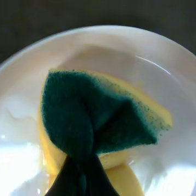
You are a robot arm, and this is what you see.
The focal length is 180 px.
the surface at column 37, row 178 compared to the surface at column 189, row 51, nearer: surface at column 37, row 178
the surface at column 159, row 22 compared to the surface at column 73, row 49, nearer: surface at column 73, row 49
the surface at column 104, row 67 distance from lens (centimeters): 12
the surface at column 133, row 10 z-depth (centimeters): 12
